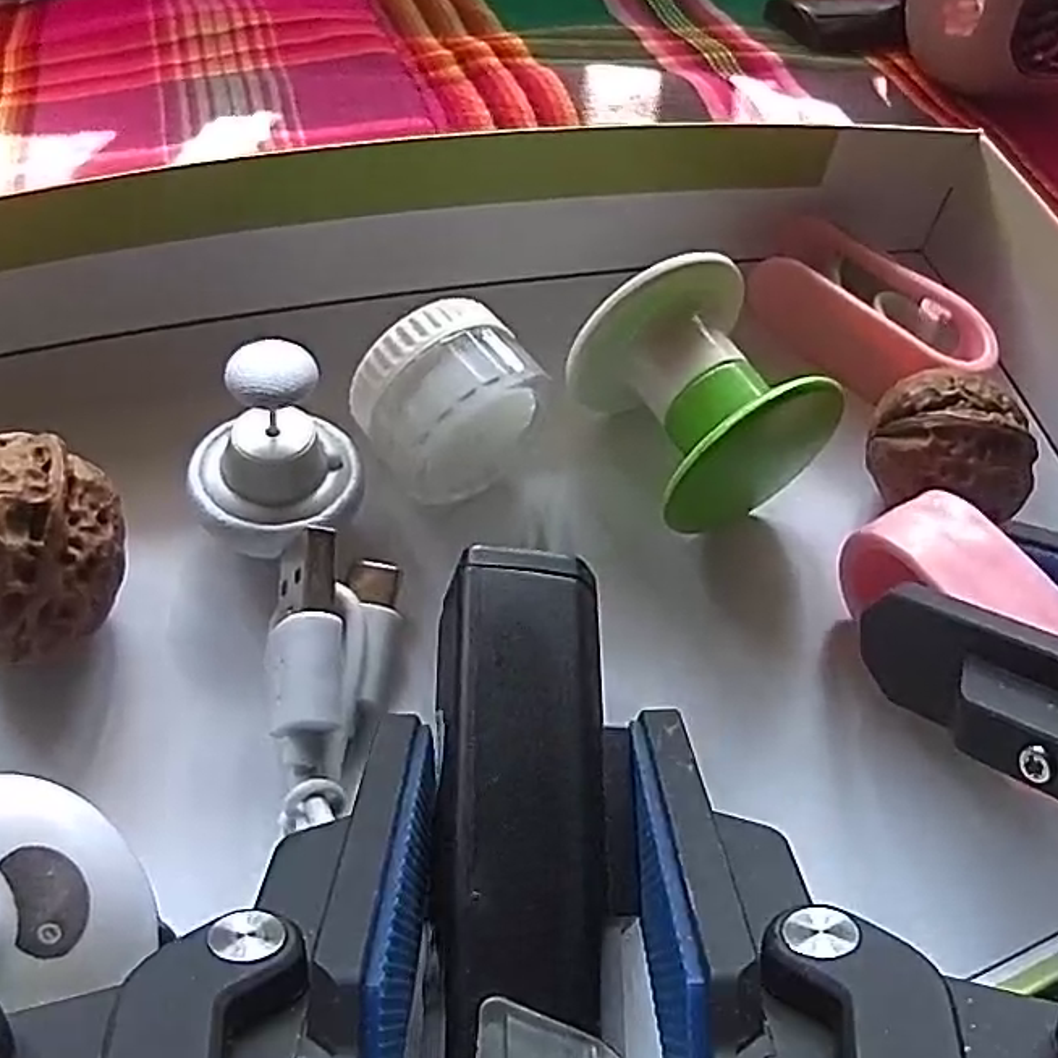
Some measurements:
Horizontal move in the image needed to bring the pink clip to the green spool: left.
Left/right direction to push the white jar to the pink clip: right.
